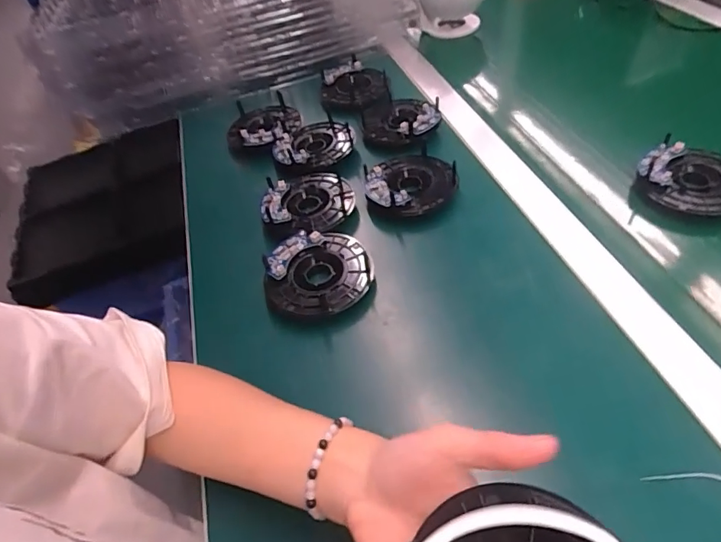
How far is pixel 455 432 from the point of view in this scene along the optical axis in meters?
0.230

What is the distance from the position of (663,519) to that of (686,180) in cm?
33.9

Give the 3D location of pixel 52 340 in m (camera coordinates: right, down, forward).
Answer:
(-0.161, 0.036, 0.246)

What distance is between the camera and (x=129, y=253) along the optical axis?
3.664ft

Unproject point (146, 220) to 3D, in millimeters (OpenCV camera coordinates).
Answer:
(-516, -122, 1135)

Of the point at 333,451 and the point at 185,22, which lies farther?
the point at 185,22

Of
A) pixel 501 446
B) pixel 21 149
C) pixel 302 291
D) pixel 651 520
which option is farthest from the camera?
pixel 21 149

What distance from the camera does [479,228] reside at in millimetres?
467

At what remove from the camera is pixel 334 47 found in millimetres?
730

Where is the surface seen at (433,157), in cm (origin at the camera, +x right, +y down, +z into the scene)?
(8.4, -13.1, 54.1)

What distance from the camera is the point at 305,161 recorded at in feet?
1.845

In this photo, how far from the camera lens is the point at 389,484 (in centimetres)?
24.0

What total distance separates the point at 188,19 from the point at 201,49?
0.128 feet

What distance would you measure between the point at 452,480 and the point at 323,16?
0.671 m

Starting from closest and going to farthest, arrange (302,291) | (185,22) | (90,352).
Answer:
(90,352)
(302,291)
(185,22)

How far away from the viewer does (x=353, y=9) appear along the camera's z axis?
2.289 ft

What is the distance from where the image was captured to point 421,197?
492 millimetres

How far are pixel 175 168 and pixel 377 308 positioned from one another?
93.6 cm

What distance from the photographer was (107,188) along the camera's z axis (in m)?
1.237

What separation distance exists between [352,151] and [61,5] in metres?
0.612

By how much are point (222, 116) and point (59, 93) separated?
0.224 metres

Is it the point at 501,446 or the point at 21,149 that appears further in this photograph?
the point at 21,149

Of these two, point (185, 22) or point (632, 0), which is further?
point (632, 0)
